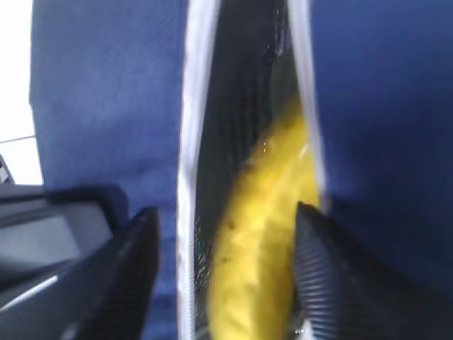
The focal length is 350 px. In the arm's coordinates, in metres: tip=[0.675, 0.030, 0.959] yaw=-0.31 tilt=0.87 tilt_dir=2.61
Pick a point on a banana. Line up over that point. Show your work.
Banana: at (262, 258)
Spot straight below the gripper: (234, 226)
Offset right in the picture ~ 0.012 m
Offset up in the picture ~ -0.008 m
Picture right, in the arm's axes = (cos(yaw), sin(yaw)) = (cos(-0.31), sin(-0.31)) = (0.952, -0.305)
Picture up, in the arm's axes = (-sin(yaw), cos(yaw)) = (0.305, 0.952)
Move = offset right * picture right + offset up * picture up = 0.012 * (0.952, -0.305) + (-0.008) * (0.305, 0.952) = (0.009, -0.011) m
New position = tip + move = (0.675, 0.030) + (0.009, -0.011) = (0.684, 0.019) m
Distance to move = sqrt(0.009**2 + (-0.011)**2) = 0.014 m
Already lined up (within 0.02 m)? 0.014 < 0.02, so yes
